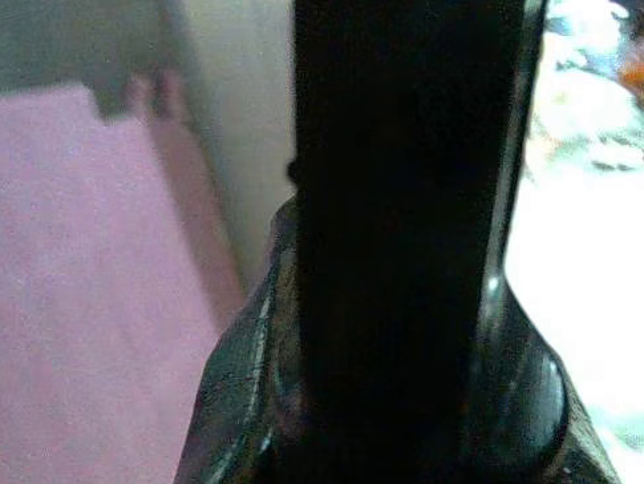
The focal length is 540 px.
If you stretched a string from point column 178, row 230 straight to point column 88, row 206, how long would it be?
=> Estimated: 16.3 cm.
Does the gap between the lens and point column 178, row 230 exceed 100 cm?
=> No
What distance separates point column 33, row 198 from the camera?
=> 41.8 cm or so.
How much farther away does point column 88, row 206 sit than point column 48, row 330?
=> Something like 6.7 cm.
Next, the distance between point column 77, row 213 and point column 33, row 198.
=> It's about 5.0 cm.
